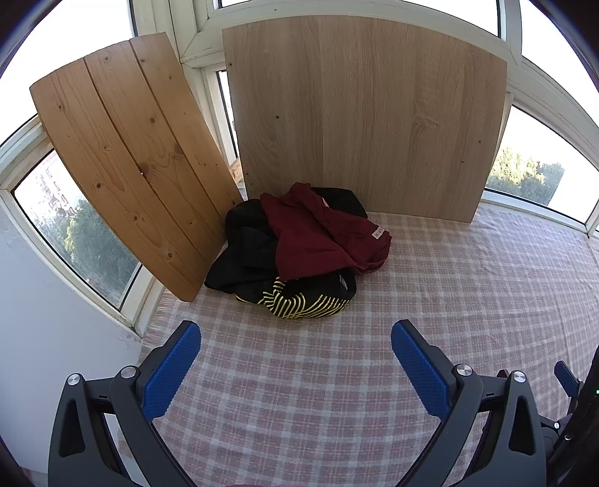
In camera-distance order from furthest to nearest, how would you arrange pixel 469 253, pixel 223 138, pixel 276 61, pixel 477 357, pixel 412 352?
pixel 223 138 → pixel 469 253 → pixel 276 61 → pixel 477 357 → pixel 412 352

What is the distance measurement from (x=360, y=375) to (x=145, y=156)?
41.4 centimetres

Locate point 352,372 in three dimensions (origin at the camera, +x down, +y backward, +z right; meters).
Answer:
(0.153, -0.258, 0.073)

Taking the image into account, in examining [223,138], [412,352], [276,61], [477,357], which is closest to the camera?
[412,352]

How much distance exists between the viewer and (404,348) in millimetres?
90

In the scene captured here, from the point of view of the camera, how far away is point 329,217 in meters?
0.374

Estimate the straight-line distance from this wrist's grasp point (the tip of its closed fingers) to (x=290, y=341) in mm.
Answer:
177

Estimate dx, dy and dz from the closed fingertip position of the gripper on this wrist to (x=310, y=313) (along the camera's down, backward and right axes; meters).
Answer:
(0.051, -0.181, 0.021)

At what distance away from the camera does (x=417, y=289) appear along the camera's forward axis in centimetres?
32.9

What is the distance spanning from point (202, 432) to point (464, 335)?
38.9cm

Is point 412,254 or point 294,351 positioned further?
point 412,254

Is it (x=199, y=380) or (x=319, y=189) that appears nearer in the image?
(x=199, y=380)

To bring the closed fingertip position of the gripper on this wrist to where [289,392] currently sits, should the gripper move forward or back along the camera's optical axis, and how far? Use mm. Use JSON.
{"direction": "forward", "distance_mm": 113}

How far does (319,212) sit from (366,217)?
11.9 cm

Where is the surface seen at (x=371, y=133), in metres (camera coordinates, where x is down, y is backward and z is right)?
(-0.216, -0.368, 0.139)

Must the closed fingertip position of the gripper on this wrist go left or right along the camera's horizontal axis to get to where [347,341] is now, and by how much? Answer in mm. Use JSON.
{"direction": "right", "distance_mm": 69}

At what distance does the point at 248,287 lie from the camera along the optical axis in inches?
13.38

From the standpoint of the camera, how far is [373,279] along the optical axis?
1.135 feet

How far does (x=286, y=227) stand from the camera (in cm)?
35.6

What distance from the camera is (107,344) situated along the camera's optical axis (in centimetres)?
23.5

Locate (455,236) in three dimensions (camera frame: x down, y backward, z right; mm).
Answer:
(-31, -392, 329)

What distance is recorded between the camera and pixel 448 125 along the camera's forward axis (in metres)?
0.321

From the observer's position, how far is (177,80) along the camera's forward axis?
27.4 centimetres

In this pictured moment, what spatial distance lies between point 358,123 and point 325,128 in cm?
6.1

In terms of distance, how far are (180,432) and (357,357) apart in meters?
0.258

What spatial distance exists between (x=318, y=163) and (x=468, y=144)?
0.327 meters

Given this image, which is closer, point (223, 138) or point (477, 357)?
point (477, 357)
